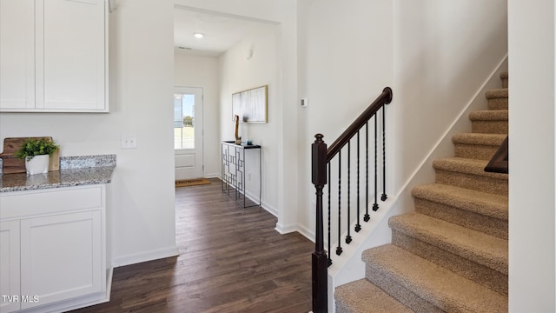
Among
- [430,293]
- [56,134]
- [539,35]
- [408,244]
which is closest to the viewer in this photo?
[539,35]

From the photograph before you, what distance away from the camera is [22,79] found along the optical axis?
2.19m

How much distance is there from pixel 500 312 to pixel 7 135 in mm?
3388

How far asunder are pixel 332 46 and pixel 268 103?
1.68m

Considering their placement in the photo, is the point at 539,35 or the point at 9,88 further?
the point at 9,88

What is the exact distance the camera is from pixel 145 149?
2.88 meters

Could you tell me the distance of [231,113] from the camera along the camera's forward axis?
6.23 metres

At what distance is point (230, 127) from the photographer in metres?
6.35

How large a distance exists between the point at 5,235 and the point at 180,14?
11.1 feet

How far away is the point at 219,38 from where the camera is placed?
17.8 ft

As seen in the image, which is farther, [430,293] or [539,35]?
[430,293]

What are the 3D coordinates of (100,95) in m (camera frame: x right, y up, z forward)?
(-1.39, 0.48, 2.42)

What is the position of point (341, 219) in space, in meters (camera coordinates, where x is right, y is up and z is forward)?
(0.62, -0.62, 3.03)

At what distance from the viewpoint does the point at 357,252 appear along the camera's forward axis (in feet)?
6.81

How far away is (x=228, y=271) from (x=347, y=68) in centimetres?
210

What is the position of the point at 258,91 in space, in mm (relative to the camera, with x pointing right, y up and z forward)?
(-301, 996, 4777)

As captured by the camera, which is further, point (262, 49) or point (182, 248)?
point (262, 49)

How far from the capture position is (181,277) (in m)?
2.60

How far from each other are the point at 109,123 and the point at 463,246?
2.82m

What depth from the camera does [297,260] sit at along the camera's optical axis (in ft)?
9.60

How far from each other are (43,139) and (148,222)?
110 cm

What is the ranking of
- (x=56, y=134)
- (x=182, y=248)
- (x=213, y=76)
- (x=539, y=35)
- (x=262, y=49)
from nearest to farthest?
(x=539, y=35), (x=56, y=134), (x=182, y=248), (x=262, y=49), (x=213, y=76)

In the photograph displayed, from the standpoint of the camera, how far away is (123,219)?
2.83 m
